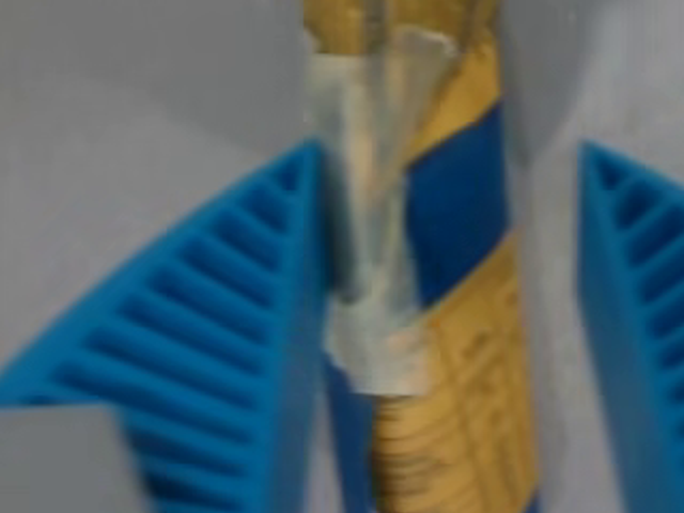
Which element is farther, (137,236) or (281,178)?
(137,236)

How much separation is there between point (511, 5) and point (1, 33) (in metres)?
0.085

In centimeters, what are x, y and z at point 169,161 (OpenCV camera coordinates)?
(-3.0, -1.7, 22.7)

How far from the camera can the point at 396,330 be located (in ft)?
0.654

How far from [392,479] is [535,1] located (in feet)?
0.267

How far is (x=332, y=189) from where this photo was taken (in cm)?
19.0

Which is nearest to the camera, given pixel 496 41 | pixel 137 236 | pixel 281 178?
pixel 281 178

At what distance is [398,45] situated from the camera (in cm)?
18.0

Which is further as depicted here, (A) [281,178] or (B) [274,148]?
(B) [274,148]

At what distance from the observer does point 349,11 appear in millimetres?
178

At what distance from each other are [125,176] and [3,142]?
0.069 feet

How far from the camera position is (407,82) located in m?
0.184

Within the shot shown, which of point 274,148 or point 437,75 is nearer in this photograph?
point 437,75

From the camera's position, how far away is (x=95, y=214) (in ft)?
0.764

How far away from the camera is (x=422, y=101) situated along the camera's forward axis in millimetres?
189

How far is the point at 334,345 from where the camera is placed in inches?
8.03

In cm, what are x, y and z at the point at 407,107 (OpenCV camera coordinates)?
(0.9, -2.2, 18.8)

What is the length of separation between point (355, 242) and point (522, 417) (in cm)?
5.1

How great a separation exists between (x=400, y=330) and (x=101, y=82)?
68 mm

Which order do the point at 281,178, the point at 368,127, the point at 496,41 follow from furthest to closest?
the point at 496,41
the point at 368,127
the point at 281,178

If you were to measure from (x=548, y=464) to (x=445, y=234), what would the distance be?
0.228 ft

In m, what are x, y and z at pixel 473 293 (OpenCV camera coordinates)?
(0.021, 0.006, 0.206)

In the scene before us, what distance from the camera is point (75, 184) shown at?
0.230 meters
